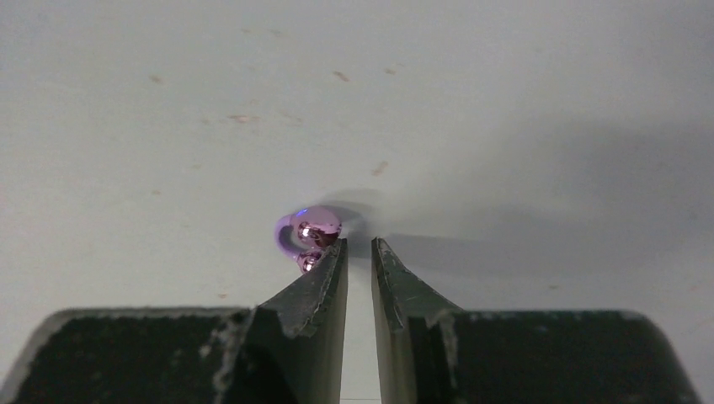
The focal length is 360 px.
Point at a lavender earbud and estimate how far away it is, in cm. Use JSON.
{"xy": [316, 225], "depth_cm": 14.6}
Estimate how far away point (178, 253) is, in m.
0.143
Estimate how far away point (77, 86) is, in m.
0.118
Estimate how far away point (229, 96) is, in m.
0.126
